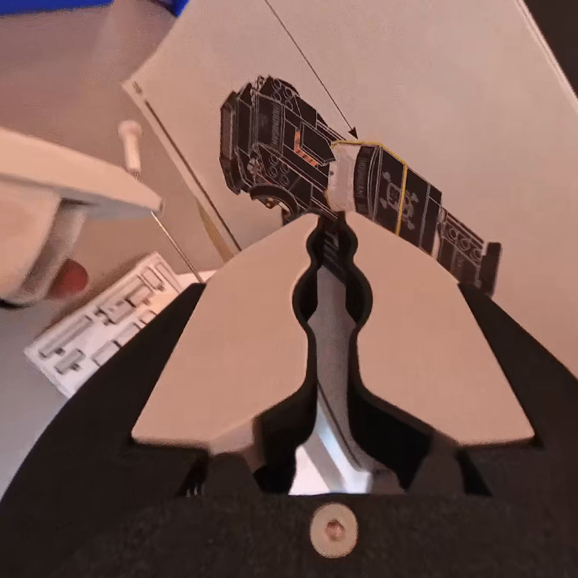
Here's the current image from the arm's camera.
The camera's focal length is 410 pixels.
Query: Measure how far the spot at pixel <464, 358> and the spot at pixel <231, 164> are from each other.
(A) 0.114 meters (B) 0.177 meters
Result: (A) 0.114 meters
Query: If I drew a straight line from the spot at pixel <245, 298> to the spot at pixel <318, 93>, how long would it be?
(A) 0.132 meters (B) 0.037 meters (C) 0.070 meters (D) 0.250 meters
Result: (C) 0.070 meters
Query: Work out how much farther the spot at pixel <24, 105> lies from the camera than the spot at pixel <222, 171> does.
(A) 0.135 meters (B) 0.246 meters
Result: (A) 0.135 meters
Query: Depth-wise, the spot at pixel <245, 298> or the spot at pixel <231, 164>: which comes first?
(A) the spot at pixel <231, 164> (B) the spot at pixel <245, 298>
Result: (B) the spot at pixel <245, 298>
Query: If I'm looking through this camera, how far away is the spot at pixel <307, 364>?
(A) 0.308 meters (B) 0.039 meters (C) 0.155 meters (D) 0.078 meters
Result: (D) 0.078 meters
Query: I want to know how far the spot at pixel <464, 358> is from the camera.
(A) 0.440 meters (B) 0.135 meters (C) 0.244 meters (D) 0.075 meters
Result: (D) 0.075 meters
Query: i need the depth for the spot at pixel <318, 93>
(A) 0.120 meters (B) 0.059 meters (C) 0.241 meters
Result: (A) 0.120 meters
